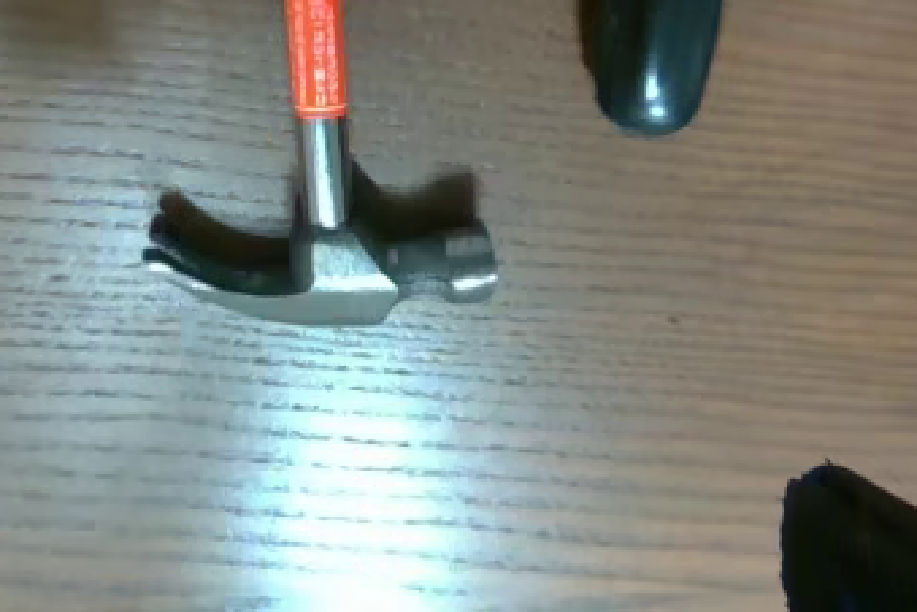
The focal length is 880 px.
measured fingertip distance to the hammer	72 mm
